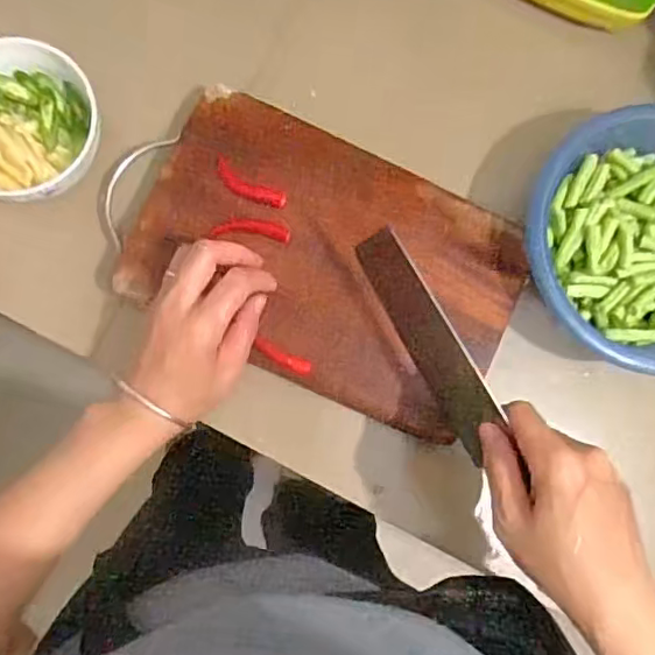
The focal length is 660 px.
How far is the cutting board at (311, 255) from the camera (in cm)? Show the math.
Edges: (153, 184), (499, 346)
Actual size ≈ 27.7 cm
Apparent size = √((499 - 153)² + (346 - 184)²) = 382 px
Depth = focal length · actual size / apparent size = 660 · 27.7 / 382 = 47.9 cm
